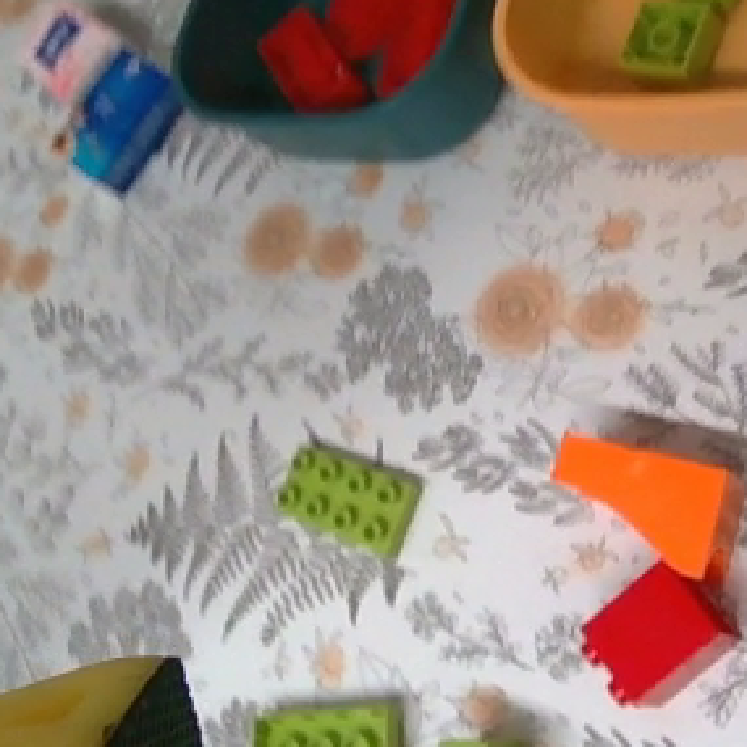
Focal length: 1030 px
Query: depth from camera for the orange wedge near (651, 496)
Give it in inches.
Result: 14.1
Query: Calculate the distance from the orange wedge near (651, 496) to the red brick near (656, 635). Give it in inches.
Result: 1.8
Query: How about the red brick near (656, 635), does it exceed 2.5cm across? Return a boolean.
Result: true
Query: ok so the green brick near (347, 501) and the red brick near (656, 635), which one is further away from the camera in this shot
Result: green brick
